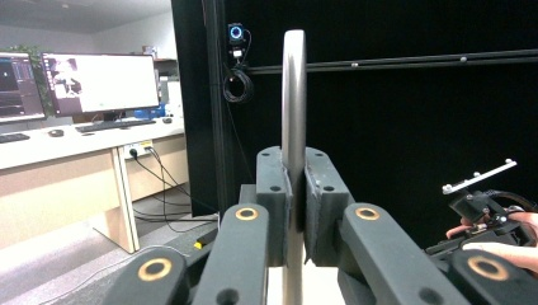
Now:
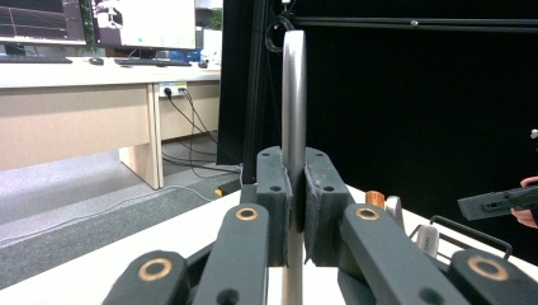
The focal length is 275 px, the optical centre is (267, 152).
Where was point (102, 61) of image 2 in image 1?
[61, 132]
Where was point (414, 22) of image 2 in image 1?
[354, 64]
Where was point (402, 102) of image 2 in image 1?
[358, 135]
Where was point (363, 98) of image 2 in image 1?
[323, 135]
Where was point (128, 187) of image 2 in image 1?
[102, 255]
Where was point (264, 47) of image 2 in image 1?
[223, 99]
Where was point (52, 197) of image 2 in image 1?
[14, 283]
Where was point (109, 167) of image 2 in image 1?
[80, 236]
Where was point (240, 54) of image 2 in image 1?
[201, 107]
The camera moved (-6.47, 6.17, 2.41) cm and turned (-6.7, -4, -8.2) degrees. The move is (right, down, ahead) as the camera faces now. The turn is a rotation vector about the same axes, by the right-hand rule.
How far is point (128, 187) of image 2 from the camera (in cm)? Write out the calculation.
In image 1: (102, 255)
Lens distortion: small
With the camera's turn undone = (102, 255) rotated by (6.7, 4, 8.2) degrees = (122, 195)
Parallax in y = 195 - 187 = 8 px, too small to triangulate
Estimated depth ≈ 177.5 cm
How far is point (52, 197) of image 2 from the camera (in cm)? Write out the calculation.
In image 1: (14, 283)
Lens distortion: small
With the camera's turn undone = (14, 283) rotated by (6.7, 4, 8.2) degrees = (44, 207)
Parallax in y = 207 - 197 = 10 px
Pixels from centre = 207 - 152 = 55 px
Depth = (focal length · move down - pixels from centre · move ahead) / parallax = (275 · 6.17 - 55 · 2.41) / 10 = (1696.75 - 132.55) / 10 = 1564.2 / 10 = 156.4 cm
